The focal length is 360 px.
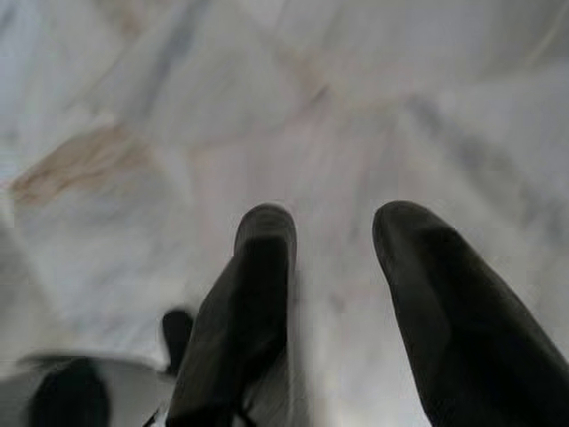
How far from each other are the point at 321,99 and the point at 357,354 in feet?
1.48

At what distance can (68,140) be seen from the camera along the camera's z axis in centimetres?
66.9

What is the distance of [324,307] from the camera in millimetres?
624

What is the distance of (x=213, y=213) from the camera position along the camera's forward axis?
639 mm

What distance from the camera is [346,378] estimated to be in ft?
2.03

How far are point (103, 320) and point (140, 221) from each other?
0.19 m

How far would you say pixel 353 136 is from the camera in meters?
0.63

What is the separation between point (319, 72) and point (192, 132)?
0.826ft

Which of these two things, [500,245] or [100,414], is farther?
[500,245]

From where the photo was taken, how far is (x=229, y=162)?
64.2 centimetres

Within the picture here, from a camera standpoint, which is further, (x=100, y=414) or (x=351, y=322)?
(x=351, y=322)

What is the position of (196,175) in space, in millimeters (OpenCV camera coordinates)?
(-158, -61, 644)

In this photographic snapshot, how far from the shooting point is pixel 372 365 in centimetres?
61.7

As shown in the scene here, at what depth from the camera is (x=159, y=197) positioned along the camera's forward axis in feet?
2.12

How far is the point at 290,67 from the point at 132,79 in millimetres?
295

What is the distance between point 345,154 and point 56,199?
0.54 metres

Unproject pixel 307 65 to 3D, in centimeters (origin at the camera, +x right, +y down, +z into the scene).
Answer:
(4.1, -25.8, 64.3)

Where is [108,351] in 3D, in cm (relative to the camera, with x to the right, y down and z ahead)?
(-31.6, 25.5, 64.4)

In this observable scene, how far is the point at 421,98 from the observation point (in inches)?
24.78

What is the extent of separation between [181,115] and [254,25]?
0.21 metres

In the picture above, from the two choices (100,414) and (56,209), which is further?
(56,209)
